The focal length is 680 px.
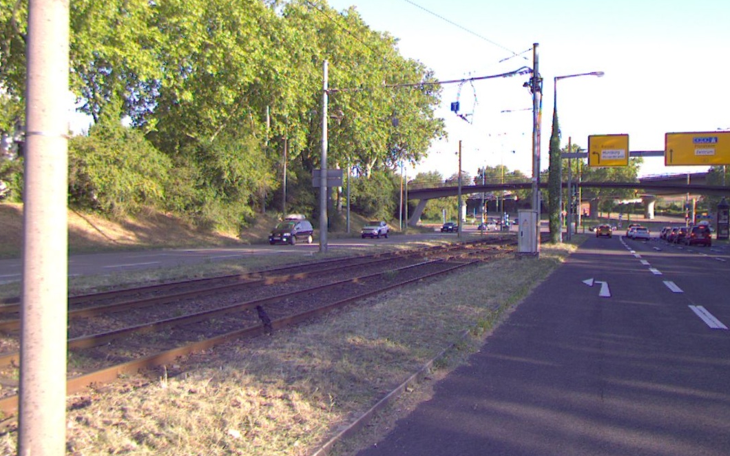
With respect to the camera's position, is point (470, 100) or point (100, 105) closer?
point (470, 100)

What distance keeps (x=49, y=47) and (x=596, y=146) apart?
42.9 meters

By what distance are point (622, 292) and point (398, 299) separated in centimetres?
572

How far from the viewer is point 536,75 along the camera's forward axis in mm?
26538

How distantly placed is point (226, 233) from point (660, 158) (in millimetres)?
29679

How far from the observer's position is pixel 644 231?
242 ft

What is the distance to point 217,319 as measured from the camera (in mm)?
10786

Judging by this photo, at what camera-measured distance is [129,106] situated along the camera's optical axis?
50967mm

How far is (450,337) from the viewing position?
8.18 meters

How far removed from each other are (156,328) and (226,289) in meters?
4.74

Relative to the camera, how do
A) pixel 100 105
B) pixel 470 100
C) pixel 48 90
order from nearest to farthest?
pixel 48 90, pixel 470 100, pixel 100 105

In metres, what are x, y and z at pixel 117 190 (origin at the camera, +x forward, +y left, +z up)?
(41.10, 14.83, 2.16)

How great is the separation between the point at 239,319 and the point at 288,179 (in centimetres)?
5534

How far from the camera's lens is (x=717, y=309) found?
11.9m

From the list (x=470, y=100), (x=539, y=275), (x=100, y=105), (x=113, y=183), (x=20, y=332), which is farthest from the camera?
(x=100, y=105)

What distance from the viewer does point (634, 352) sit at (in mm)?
7961

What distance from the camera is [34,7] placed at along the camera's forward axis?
3.43m

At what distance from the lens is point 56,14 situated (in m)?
3.48

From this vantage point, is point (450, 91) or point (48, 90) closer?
point (48, 90)

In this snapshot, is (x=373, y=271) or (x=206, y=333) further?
(x=373, y=271)

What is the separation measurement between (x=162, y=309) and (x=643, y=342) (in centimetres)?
754

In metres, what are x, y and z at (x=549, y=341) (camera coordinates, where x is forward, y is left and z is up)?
(8.66, -2.38, -1.40)

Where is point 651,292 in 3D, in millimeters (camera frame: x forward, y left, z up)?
(14282, -6089, -1314)
